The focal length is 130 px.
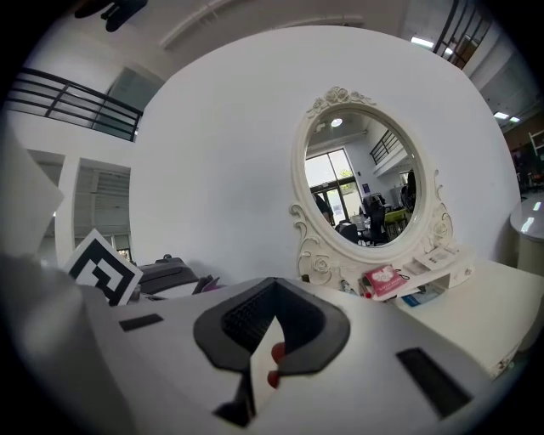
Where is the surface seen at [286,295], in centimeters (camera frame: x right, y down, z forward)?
(0.8, 5.9, 8.7)

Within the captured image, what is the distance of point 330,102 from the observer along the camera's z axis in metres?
0.380

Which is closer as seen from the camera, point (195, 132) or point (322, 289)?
point (322, 289)

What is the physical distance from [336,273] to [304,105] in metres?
0.675

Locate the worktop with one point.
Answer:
(498, 294)

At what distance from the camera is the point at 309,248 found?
431mm

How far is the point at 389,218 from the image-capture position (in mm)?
2865

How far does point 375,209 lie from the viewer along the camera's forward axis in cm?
248.5

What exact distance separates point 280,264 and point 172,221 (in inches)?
26.85

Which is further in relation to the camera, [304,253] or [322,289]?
[304,253]

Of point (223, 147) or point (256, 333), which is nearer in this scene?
point (256, 333)

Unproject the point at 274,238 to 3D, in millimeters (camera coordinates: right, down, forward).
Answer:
(-2, 84, 494)

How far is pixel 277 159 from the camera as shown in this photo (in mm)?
481

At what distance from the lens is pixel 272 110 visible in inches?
18.82

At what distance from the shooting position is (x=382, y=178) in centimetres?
390.7

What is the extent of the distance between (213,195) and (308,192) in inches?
16.95

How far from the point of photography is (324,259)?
399 millimetres

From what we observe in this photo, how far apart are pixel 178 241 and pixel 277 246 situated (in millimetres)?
600
